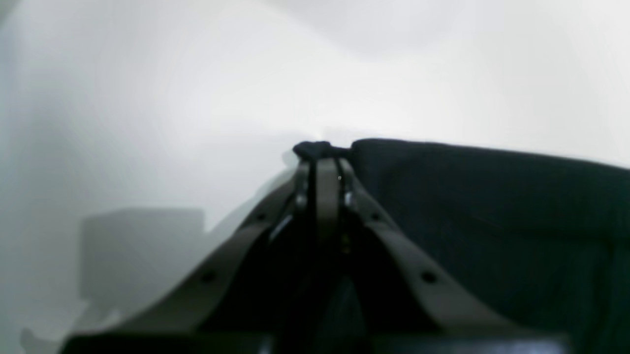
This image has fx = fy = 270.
more distant of the point at 332,187 / the point at 269,177:
the point at 269,177
the point at 341,182-to-point at 287,133 depth gap:
0.025 metres
camera range to the point at 261,176:
0.127 metres
depth at the point at 556,133:
0.154 metres
true distance the point at 341,182 to the point at 556,133:
0.142 metres
the point at 195,32 / the point at 269,177 distance:
0.077 metres
range to the point at 195,32:
0.126 metres
